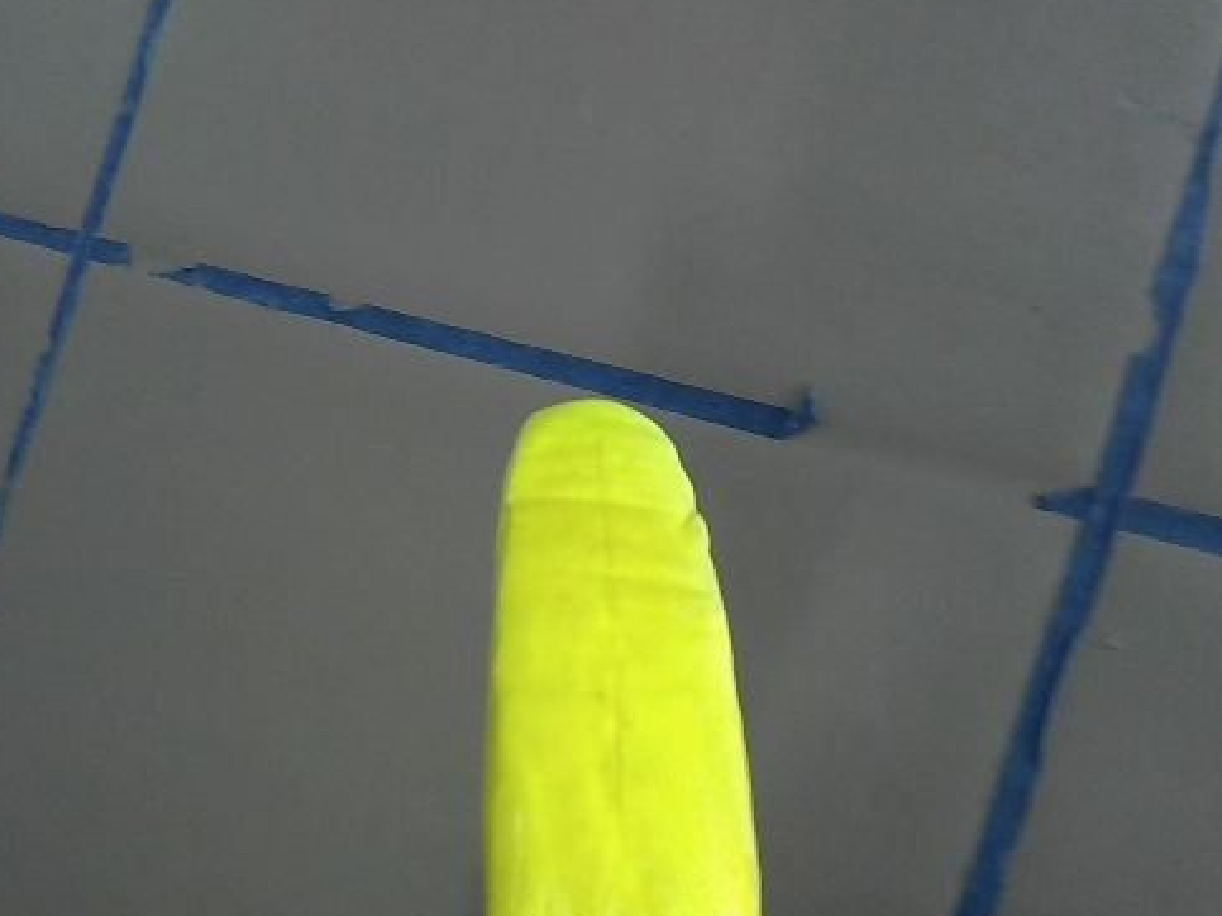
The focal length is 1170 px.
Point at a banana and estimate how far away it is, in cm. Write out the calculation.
Pixel: (623, 869)
Edge pixels: (487, 767), (747, 767)
Span in the image = 747 - 487 = 260 px
Real span ≈ 2.7 cm
Depth = focal length · real span / span in the image = 1170 · 2.7 / 260 = 12.2 cm
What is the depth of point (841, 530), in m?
0.360
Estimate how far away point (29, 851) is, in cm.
46.7
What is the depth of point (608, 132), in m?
0.408
